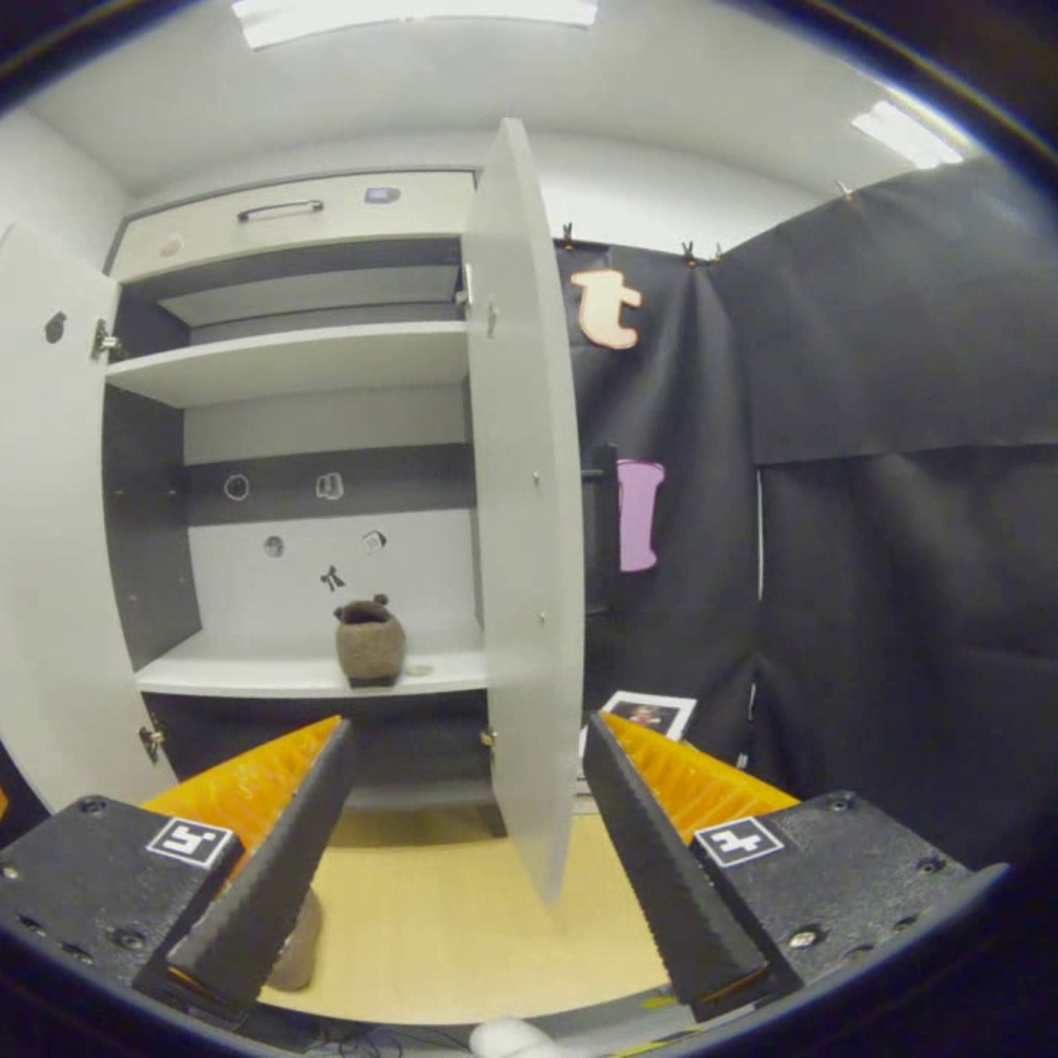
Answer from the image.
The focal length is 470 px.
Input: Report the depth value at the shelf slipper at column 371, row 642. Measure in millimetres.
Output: 506 millimetres.
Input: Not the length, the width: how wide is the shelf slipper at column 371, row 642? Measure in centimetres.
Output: 8.3 centimetres.
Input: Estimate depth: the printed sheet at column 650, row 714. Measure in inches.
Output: 30.2 inches.
